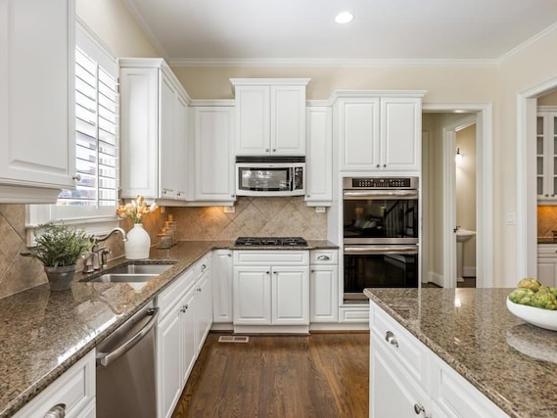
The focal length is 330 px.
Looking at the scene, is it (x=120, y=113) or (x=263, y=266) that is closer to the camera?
(x=120, y=113)

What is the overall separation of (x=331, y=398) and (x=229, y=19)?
3137 millimetres

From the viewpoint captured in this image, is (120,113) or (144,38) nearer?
(120,113)

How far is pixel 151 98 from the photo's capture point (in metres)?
2.51

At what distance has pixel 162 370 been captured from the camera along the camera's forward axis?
1.72 m

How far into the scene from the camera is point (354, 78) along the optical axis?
3835 millimetres

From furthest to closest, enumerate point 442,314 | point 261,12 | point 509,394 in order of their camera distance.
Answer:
point 261,12 → point 442,314 → point 509,394

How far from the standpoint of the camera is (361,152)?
339 centimetres

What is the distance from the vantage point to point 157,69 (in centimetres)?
249

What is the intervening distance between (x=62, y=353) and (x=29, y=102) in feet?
2.81

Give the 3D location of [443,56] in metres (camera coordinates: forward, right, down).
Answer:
(3.75, 1.84, -1.71)

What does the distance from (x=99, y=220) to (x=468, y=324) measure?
7.03ft

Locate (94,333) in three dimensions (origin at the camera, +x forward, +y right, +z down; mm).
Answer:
(1053, -597, 403)

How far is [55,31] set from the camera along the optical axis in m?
1.28

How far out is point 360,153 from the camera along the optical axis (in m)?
3.39

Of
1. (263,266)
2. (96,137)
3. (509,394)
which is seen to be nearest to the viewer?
(509,394)

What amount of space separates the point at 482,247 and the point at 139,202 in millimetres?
3735

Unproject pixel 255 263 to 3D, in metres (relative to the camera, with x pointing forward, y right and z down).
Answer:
(3.30, -0.24, 0.55)

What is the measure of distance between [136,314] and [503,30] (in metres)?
3.92

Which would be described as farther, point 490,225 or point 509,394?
point 490,225

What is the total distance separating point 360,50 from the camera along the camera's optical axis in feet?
11.7

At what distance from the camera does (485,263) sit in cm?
387

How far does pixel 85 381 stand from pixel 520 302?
139cm
